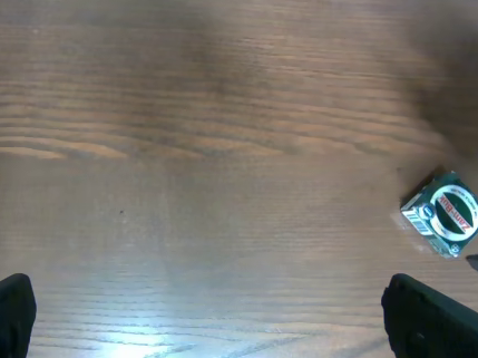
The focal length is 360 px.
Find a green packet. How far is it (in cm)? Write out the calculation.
Position in the image: (444, 211)
Edge pixels: (423, 187), (471, 240)
Size in pixels = √((471 − 423)² + (240 − 187)²) = 72 px
True size ≈ 6.8 cm
Depth = focal length × true size / size in pixels = 360 × 6.8 / 72 = 34.0 cm
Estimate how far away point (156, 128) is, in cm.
37.7
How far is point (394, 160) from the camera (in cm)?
39.3
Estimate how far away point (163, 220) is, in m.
0.362
